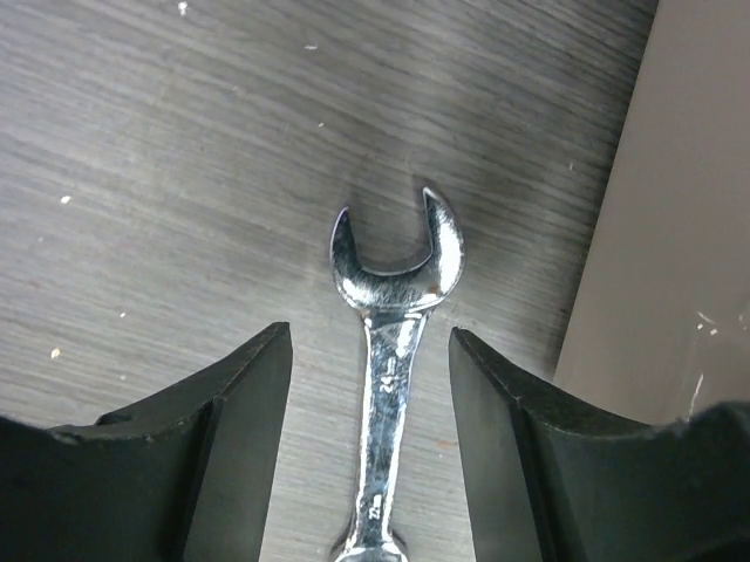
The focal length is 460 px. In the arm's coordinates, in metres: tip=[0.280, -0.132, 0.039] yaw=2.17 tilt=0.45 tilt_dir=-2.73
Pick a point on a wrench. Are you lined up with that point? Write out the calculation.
Wrench: at (394, 303)
Spot straight below the gripper: (363, 300)
Error right in the image ≈ 0.011 m
Error up in the image ≈ -0.002 m
Image right, in the arm's axes = (cos(yaw), sin(yaw)) = (cos(2.17), sin(2.17)) = (-0.564, 0.826)
Image up, in the arm's axes = (-sin(yaw), cos(yaw)) = (-0.826, -0.564)
Move = error right * image right + error up * image up = 0.011 * (-0.564, 0.826) + (-0.002) * (-0.826, -0.564) = (-0.005, 0.010) m
Goal = tip + move = (0.280, -0.132) + (-0.005, 0.010) = (0.275, -0.122) m
Length of the move = sqrt((-0.005)^2 + 0.010^2) = 0.011 m
Lined up (within 0.02 m)? 0.011 < 0.02, so yes
